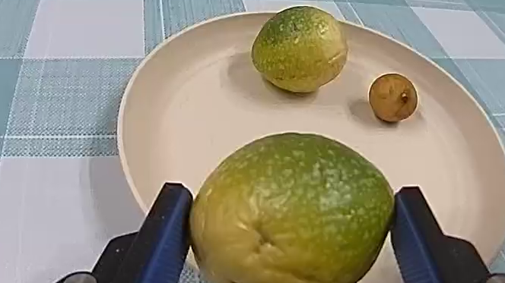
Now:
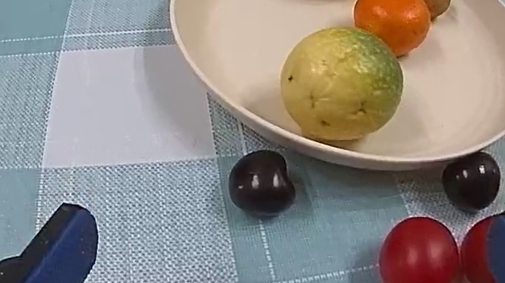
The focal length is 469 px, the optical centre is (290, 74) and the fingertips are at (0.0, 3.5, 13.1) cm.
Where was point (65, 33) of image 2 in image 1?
[7, 133]
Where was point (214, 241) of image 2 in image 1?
out of view
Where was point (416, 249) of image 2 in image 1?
out of view
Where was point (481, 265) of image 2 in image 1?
out of view
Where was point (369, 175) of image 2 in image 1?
out of view
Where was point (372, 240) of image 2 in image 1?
out of view
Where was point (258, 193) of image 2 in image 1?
out of view
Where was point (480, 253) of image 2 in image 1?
out of view
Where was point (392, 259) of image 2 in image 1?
out of view
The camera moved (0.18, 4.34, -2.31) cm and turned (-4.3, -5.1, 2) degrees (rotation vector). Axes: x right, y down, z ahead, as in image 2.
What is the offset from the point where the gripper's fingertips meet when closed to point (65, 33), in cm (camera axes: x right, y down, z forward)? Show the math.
In image 1: (7, 133)
Lens distortion: too large to triangulate
Depth ≈ 25.0 cm
Right of the camera ≈ -13.1 cm
Down from the camera ≈ -2.4 cm
From the fingertips = (right, down, depth) - fingertips = (-13.1, -2.4, 25.0) - (0.0, 3.5, 13.1) = (-13.1, -5.9, 11.9) cm
Is that point where the fingertips would close? no
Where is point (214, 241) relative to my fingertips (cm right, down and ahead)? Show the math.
In image 1: out of view, so can't triangulate
Depth ≈ 17.7 cm
Right of the camera ≈ -3.0 cm
Down from the camera ≈ 6.7 cm
From the fingertips = (right, down, depth) - fingertips = (-3.0, 6.7, 17.7) - (0.0, 3.5, 13.1) = (-3.0, 3.2, 4.6) cm
Is that point where the fingertips would close? no
